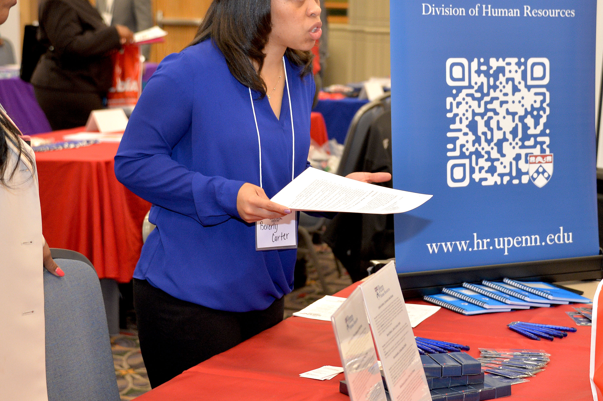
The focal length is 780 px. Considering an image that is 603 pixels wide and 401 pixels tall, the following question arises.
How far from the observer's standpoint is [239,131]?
1720 millimetres

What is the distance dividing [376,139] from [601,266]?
1.38 meters

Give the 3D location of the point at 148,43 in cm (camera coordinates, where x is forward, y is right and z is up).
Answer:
(588, -114, 118)

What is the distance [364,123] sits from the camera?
3.37 meters

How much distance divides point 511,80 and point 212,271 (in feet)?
3.02

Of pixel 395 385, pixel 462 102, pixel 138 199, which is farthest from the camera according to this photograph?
pixel 138 199

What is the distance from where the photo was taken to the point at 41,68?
456 centimetres

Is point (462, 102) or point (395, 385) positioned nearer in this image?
point (395, 385)

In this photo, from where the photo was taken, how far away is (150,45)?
9.34 metres

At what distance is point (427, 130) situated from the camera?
1.95 m

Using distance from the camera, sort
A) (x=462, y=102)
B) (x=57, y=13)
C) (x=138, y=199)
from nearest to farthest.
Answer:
(x=462, y=102), (x=138, y=199), (x=57, y=13)

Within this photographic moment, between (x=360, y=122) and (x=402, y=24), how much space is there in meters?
1.49

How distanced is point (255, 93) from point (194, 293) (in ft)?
1.50

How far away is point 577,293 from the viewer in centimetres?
195

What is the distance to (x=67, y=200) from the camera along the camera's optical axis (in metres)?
3.60

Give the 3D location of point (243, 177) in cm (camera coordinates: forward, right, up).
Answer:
(174, -13, 5)

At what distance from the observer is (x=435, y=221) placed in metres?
1.98

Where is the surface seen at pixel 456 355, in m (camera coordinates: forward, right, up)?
(1.41, 0.28, -0.28)

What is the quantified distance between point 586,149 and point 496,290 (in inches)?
19.4

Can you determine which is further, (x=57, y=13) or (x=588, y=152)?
(x=57, y=13)

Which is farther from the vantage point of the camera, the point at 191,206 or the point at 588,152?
the point at 588,152

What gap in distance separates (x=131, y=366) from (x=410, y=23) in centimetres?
222
